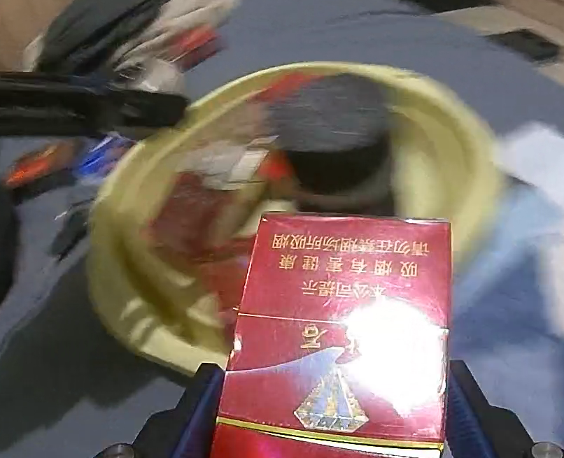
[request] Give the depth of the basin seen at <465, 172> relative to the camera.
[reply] 11.3 in
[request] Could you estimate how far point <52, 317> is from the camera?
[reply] 13.4 in
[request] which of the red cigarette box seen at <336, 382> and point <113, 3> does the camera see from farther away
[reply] point <113, 3>
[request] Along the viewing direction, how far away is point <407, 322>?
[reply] 3.9 in
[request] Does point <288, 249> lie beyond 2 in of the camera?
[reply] yes
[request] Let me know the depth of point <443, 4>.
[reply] 59.6 in
